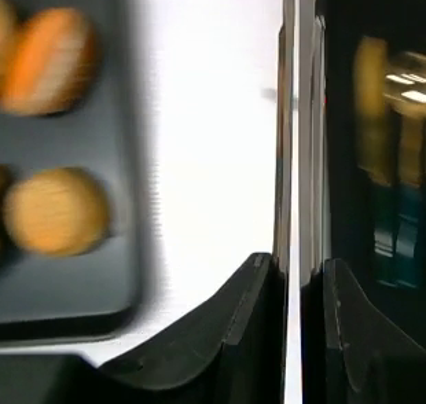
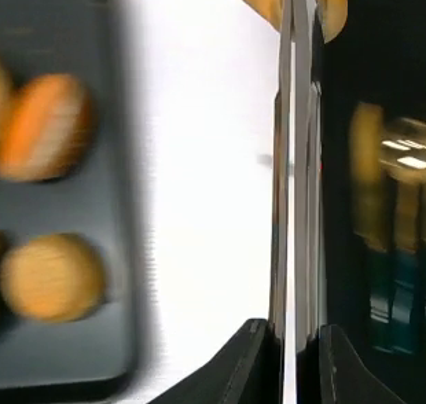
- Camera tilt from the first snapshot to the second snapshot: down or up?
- Up.
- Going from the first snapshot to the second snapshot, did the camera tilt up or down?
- Up.
